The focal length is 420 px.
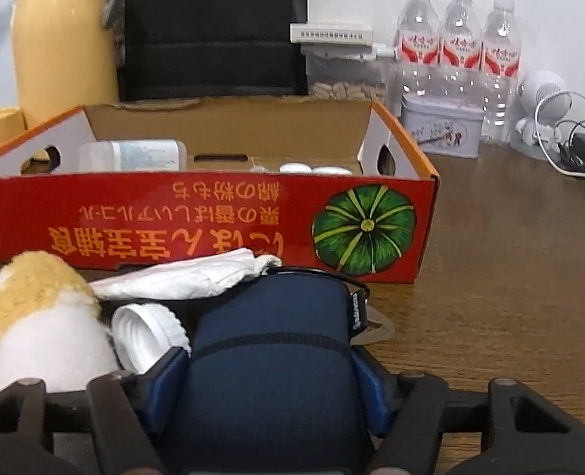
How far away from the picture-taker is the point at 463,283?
25.7 cm

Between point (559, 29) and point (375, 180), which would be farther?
point (559, 29)

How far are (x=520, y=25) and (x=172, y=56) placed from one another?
515mm

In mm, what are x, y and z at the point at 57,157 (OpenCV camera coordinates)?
(-227, -80, 362)

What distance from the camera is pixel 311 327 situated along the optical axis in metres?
0.13

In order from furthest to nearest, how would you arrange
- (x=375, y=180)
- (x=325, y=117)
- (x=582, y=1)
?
(x=582, y=1) → (x=325, y=117) → (x=375, y=180)

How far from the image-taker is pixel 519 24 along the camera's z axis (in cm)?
51.3

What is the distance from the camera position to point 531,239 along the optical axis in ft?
1.03

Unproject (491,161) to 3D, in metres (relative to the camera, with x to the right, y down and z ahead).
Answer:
(0.256, -0.099, 0.495)

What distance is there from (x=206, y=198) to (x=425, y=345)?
0.14 meters

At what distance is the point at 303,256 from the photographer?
244 millimetres

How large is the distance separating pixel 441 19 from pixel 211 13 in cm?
32.6

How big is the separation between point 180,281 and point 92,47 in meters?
0.42

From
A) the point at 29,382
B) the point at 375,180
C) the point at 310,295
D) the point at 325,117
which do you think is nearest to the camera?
the point at 29,382

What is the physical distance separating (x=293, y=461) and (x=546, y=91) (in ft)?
1.96

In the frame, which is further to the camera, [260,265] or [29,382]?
[260,265]

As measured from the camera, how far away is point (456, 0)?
49.9 cm

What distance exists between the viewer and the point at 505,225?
13.22 inches

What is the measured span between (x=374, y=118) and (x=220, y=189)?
0.753ft

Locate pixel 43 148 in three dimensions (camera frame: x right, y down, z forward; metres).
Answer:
(-0.231, -0.086, 0.341)

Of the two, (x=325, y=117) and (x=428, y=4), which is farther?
(x=428, y=4)

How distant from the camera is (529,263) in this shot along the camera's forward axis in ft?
0.93

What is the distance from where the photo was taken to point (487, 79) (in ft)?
1.72
